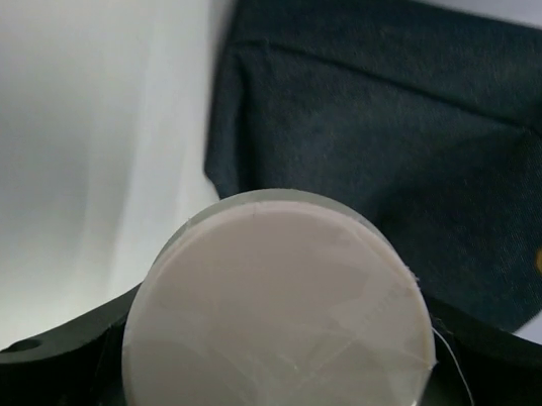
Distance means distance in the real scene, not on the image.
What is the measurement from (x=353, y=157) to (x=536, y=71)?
0.456 feet

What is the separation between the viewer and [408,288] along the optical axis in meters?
0.072

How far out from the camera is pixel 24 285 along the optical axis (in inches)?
6.42

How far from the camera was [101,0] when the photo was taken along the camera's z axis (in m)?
0.188

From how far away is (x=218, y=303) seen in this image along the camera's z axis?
0.236ft

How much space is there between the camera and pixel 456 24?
27.6cm

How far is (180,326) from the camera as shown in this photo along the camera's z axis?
0.072 meters

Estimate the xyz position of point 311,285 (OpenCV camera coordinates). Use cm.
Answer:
(0.8, 1.5, 7.2)

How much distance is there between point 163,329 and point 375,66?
0.258m

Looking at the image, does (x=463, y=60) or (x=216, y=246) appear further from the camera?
(x=463, y=60)

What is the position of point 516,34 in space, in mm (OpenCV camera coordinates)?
(172, -118, 273)

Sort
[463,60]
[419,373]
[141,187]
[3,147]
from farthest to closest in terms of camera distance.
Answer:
[463,60]
[141,187]
[3,147]
[419,373]

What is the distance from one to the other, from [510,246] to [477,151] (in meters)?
0.075

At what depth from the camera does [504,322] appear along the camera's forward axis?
0.294 metres

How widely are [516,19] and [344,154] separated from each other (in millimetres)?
222

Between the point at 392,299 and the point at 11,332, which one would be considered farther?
the point at 11,332

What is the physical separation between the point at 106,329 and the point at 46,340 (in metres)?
0.011

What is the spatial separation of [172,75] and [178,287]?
20.8cm

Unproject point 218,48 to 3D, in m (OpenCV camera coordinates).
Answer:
(-0.040, -0.118, 0.308)

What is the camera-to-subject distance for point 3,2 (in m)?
0.144

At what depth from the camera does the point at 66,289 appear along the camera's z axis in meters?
0.185

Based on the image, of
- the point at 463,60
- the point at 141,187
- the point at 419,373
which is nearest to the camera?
the point at 419,373
